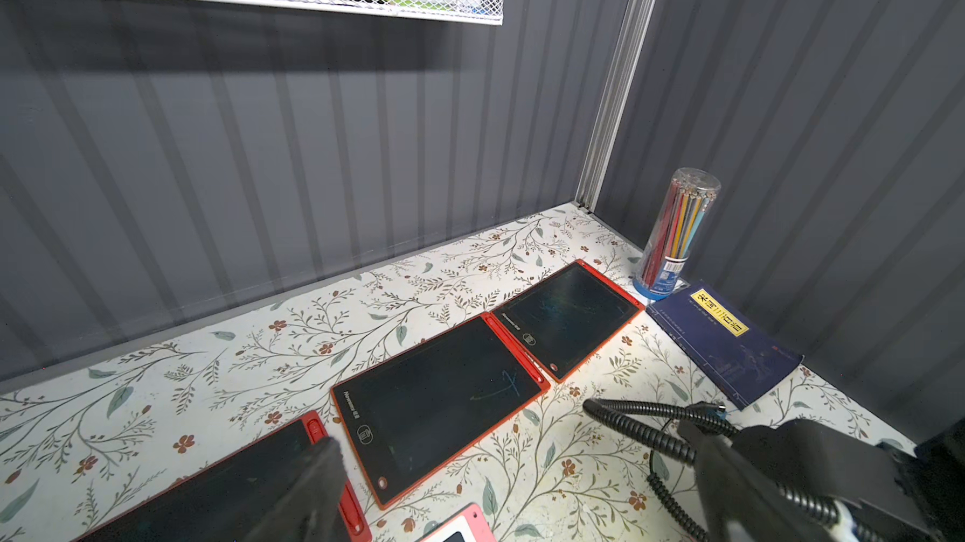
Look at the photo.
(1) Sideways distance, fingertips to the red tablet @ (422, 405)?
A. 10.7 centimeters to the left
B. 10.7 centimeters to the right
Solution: A.
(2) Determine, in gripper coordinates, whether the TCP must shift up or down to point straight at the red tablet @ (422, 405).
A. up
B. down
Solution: B.
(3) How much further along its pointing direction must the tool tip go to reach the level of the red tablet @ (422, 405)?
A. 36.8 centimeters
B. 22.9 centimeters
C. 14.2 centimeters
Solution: B.
